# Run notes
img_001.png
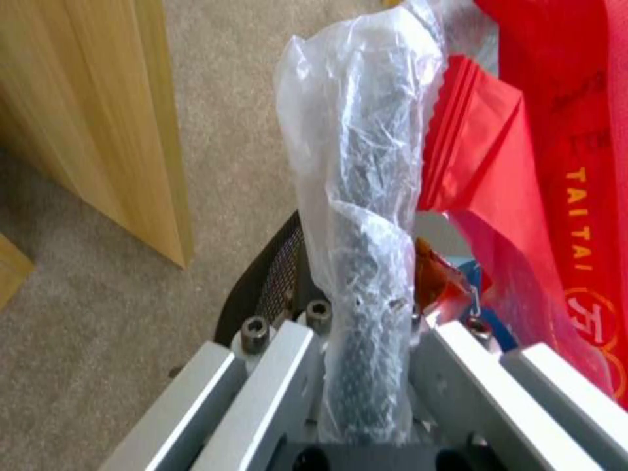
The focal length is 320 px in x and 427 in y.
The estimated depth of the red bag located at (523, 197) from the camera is 4.9 inches.
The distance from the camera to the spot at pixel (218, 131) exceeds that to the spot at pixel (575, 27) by 18.3 inches.
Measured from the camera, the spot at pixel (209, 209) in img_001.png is 19.9 inches away.
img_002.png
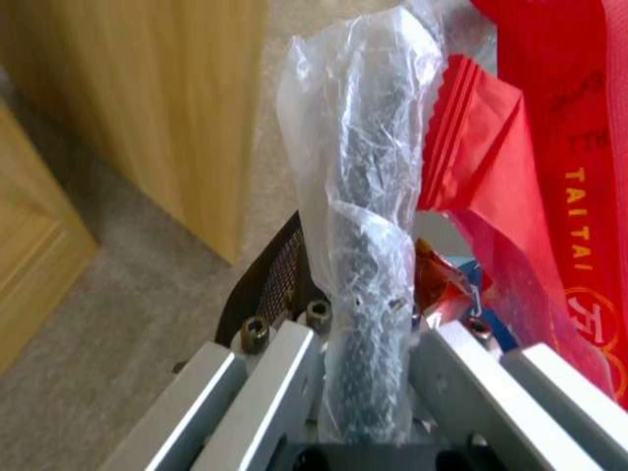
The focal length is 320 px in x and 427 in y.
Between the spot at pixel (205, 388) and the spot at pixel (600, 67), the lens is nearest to the spot at pixel (205, 388).
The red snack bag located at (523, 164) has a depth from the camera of 4.7 inches.
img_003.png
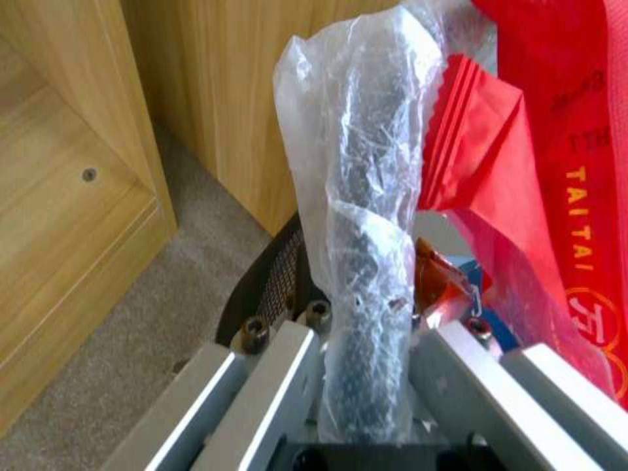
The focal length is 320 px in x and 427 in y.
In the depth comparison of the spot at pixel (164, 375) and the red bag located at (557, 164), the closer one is the red bag located at (557, 164).
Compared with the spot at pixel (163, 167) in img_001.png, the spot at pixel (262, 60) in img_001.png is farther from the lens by 15.5 inches.
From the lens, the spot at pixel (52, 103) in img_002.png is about 17.1 inches away.
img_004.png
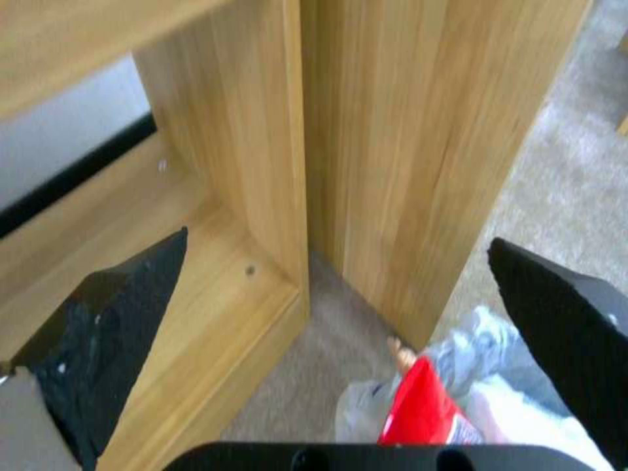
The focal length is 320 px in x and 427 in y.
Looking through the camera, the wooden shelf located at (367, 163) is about 15.1 inches away.
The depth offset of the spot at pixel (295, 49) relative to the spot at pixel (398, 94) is -2.1 inches.
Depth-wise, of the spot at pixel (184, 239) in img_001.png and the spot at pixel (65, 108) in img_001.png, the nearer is the spot at pixel (65, 108) in img_001.png.
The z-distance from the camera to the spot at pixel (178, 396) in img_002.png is 2.9 inches.
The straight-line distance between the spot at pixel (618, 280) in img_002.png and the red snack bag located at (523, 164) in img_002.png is 1.7 inches.
